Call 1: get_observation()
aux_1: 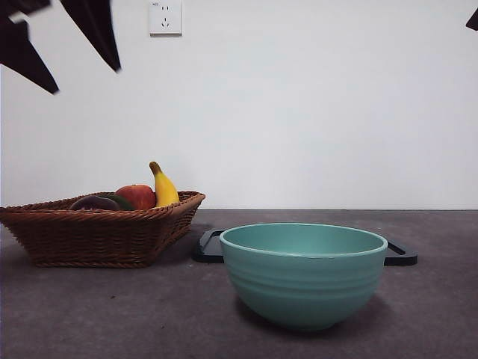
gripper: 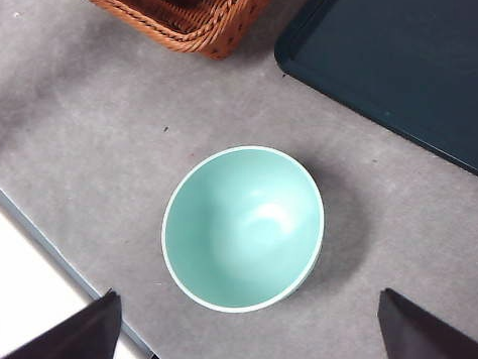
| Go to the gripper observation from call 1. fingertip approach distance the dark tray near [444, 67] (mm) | 270 |
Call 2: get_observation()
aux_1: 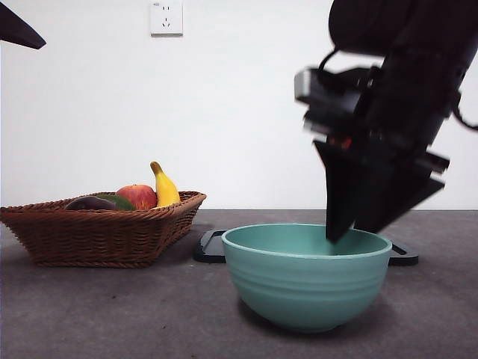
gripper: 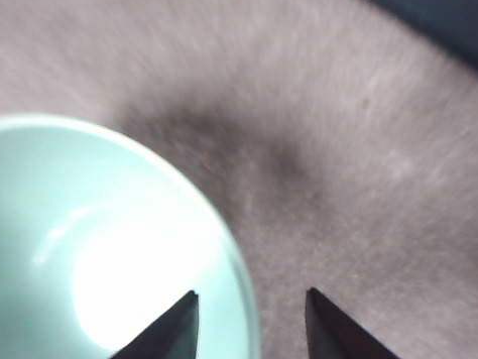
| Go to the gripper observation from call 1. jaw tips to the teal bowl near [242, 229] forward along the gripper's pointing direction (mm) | 230 |
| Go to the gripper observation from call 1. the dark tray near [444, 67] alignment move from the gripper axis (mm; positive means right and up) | +154, +36 |
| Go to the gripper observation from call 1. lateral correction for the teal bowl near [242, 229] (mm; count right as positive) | -7 |
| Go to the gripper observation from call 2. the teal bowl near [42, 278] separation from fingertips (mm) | 88 |
